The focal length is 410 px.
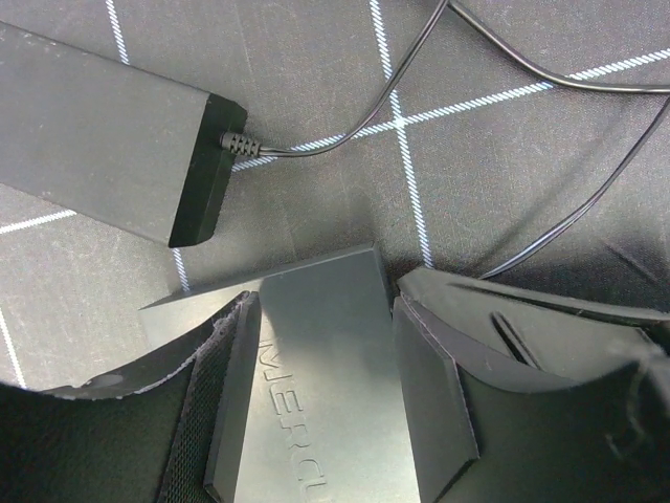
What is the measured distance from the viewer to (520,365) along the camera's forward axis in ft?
0.271

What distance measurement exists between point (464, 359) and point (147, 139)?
0.125 meters

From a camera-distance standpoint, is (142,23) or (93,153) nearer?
(93,153)

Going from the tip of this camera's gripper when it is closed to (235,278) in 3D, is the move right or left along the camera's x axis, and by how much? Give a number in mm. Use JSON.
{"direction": "left", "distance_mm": 42}

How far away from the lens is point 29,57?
145 mm

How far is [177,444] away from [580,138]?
16.5 centimetres

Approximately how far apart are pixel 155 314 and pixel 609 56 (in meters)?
0.198

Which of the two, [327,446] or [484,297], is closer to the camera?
[484,297]

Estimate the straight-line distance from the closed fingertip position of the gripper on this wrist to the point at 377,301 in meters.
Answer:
0.019

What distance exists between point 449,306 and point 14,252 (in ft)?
0.677

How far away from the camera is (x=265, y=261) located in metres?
0.180

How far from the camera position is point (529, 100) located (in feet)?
0.508

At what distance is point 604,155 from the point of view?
0.154m

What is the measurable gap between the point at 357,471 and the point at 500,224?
0.113m

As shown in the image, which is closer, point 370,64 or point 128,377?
point 128,377

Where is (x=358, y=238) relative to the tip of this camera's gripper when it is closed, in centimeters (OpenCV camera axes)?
(1.3, -2.5, 2.3)

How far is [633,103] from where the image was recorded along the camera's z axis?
0.150 meters

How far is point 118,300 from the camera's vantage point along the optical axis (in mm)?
194

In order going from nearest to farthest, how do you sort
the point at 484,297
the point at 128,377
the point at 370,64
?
the point at 128,377 < the point at 484,297 < the point at 370,64

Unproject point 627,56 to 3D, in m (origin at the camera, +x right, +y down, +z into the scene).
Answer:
(0.106, -0.072, 0.148)

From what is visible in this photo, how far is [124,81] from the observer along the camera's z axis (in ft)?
0.462

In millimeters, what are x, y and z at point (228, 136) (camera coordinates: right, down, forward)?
(-41, -44, 156)

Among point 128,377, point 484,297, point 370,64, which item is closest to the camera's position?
point 128,377

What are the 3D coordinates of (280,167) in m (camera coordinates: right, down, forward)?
(-0.024, -0.036, 0.173)

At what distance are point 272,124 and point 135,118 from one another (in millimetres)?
53

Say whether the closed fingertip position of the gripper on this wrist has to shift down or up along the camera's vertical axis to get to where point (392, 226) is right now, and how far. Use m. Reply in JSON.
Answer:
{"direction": "up", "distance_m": 0.029}

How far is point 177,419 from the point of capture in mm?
71
